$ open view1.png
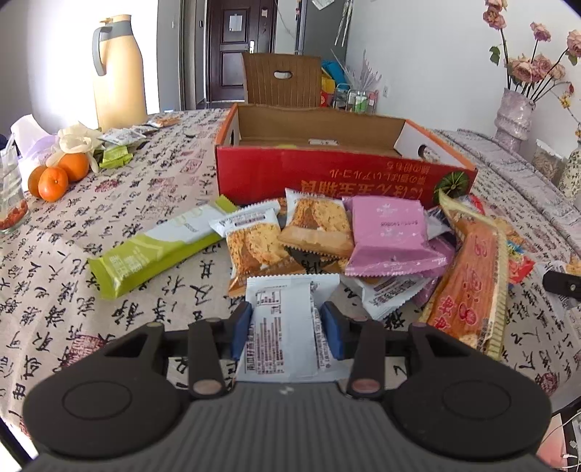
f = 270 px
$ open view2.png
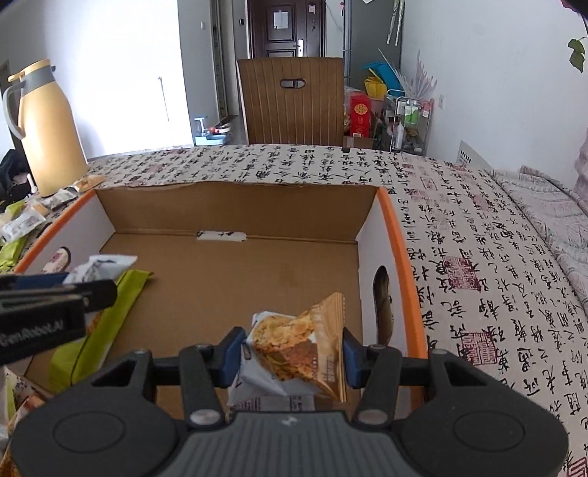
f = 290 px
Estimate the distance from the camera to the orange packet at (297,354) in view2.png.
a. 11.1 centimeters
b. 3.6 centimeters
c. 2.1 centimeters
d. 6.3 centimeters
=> a
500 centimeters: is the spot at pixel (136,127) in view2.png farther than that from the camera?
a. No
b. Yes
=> a
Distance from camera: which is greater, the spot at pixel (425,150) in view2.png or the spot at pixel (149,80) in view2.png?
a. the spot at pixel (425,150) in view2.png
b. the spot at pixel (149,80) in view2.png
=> b
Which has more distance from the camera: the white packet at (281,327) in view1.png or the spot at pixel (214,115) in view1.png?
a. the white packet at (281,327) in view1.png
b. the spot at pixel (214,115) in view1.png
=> b
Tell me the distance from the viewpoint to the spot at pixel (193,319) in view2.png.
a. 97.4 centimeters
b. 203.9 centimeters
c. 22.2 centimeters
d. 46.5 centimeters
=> c
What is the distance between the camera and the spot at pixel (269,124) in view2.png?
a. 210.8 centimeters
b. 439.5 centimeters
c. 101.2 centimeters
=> c
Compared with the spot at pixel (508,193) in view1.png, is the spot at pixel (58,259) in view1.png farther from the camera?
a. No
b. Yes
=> a
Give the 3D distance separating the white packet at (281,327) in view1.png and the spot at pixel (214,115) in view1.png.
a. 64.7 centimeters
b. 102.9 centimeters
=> a
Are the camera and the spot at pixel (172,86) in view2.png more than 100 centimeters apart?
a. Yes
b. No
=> a
